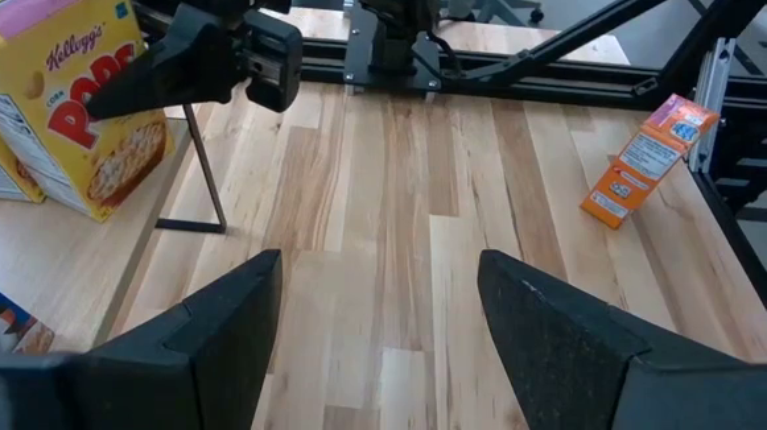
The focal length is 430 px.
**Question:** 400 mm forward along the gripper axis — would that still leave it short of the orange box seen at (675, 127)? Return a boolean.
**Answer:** False

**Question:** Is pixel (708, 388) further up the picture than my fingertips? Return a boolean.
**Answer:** False.

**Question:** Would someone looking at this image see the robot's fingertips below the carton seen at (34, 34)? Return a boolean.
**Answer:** True.

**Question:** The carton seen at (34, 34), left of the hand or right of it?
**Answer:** Left.

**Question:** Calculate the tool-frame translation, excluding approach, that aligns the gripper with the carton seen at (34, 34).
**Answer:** 14.1 cm to the left / 5.8 cm up.

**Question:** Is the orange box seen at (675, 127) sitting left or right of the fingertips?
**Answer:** Right.

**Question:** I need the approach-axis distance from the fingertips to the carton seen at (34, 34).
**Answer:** ~9.2 cm.

